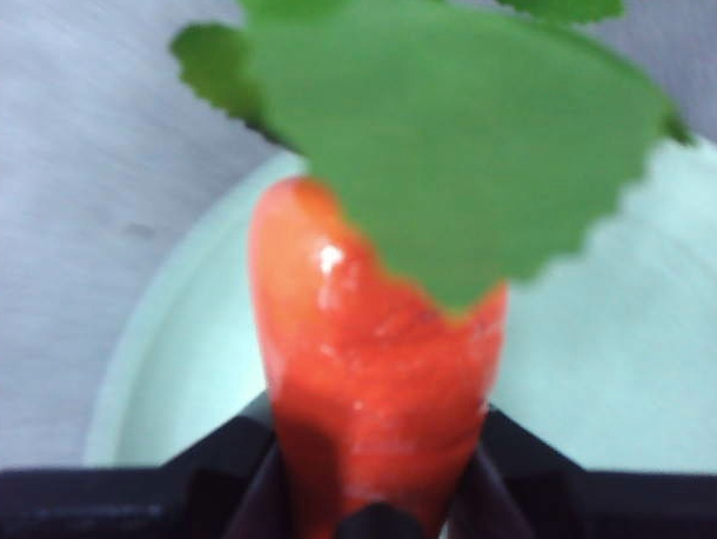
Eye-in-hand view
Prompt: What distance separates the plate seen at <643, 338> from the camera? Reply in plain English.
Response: Measured from the camera, the plate seen at <643, 338> is 14.3cm away.

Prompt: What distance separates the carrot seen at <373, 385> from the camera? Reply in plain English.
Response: Measured from the camera, the carrot seen at <373, 385> is 7.2cm away.

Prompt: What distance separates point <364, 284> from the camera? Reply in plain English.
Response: Measured from the camera, point <364, 284> is 6.9cm away.

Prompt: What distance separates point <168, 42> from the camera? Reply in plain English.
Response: Measured from the camera, point <168, 42> is 22.2cm away.

